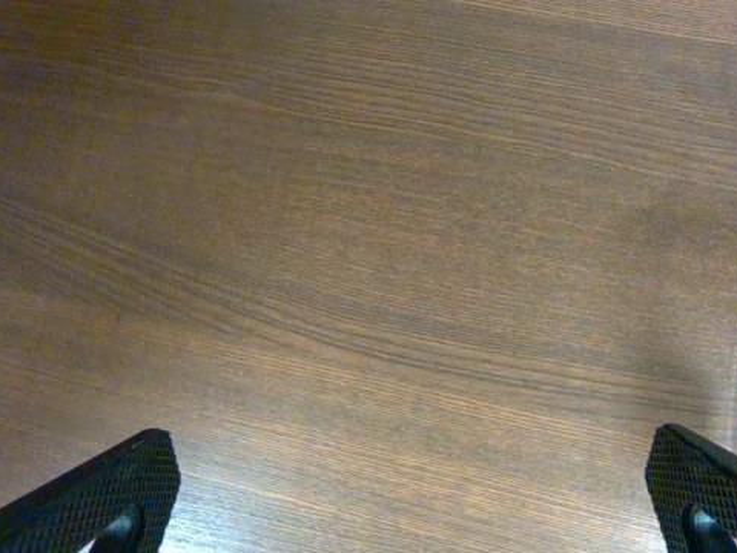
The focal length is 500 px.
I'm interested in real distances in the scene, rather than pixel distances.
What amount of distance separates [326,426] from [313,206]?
156mm

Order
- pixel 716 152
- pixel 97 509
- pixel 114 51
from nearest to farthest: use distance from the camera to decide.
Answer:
pixel 97 509, pixel 716 152, pixel 114 51

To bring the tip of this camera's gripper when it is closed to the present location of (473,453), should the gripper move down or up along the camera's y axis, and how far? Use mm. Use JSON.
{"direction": "down", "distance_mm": 85}

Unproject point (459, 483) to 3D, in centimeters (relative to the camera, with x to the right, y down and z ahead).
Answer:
(6.2, 13.8, 32.9)

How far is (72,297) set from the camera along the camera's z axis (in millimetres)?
396

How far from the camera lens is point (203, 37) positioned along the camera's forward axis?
0.404 metres

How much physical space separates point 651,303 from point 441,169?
17.2 centimetres

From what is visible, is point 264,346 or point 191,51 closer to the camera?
point 264,346

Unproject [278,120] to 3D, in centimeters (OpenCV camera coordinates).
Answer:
(-6.7, -11.7, 38.3)

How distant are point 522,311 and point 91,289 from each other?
0.319 meters

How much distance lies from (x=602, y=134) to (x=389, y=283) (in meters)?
0.184

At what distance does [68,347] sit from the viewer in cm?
39.1

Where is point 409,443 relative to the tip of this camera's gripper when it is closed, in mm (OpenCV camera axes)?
(20, 79, 243)

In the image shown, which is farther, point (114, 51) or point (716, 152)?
point (114, 51)

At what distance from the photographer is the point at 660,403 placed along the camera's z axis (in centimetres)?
31.1

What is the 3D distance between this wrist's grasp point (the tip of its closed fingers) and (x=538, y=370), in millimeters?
258

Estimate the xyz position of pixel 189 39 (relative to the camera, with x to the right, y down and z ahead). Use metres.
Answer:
(-0.140, -0.187, 0.406)

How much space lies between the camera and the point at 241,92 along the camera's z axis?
392mm

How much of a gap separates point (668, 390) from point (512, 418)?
4.13 inches

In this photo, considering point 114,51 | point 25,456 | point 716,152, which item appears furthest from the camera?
point 114,51

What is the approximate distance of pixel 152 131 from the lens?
1.315 ft

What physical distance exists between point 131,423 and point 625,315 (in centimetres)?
35.7

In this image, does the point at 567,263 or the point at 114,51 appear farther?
the point at 114,51

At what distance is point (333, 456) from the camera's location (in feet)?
1.135

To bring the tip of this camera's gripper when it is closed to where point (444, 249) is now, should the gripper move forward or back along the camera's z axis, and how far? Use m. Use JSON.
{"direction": "forward", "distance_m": 0.254}

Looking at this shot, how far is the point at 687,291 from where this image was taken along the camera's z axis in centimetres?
31.6

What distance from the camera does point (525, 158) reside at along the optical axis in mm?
346
